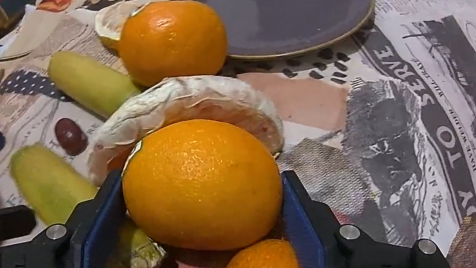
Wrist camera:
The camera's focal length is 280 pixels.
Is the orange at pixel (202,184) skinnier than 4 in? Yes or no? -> Yes
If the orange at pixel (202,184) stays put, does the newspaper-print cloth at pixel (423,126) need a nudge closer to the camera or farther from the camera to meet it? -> Closer
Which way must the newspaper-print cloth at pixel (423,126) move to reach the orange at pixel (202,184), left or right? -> Left
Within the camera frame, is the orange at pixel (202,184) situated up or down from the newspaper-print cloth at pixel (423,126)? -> Down
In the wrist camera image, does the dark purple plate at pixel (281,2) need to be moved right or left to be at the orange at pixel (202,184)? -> Left
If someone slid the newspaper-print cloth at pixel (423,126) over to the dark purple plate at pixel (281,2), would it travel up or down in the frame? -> Up
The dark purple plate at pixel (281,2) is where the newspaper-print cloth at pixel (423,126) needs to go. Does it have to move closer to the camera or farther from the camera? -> Farther
